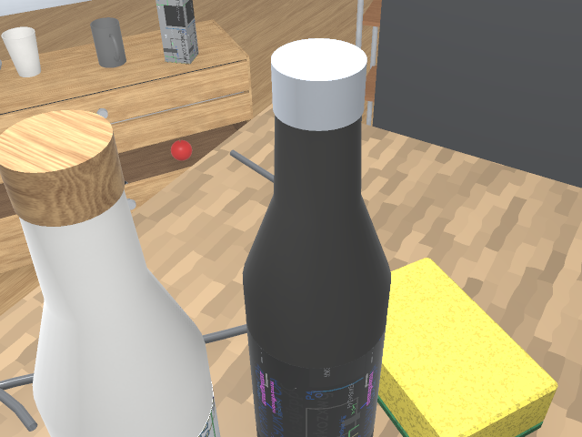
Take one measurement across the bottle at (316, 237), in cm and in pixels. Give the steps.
Real span ≈ 4.6 cm
Endpoints: (255, 237), (377, 237)
Span in the image = 377 - 255 = 122 px
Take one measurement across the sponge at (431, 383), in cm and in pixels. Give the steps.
Real span ≈ 8.1 cm
Endpoints: (393, 423), (493, 321)
Span in the image = sqrt((493 - 393)^2 + (423 - 321)^2) = 143 px
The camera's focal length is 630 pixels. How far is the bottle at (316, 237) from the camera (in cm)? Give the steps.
Distance from the camera = focal length * real span / span in the image = 630 * 4.6 / 122 = 23.8 cm
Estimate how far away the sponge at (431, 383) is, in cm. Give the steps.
Distance from the camera = focal length * real span / span in the image = 630 * 8.1 / 143 = 35.7 cm
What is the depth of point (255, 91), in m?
2.551
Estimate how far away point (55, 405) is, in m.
0.201
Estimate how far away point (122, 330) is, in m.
0.190
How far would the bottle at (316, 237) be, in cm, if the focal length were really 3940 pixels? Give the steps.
Distance from the camera = focal length * real span / span in the image = 3940 * 4.6 / 122 = 148.6 cm
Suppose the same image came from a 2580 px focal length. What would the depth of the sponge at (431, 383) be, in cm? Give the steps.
Distance from the camera = focal length * real span / span in the image = 2580 * 8.1 / 143 = 146.1 cm
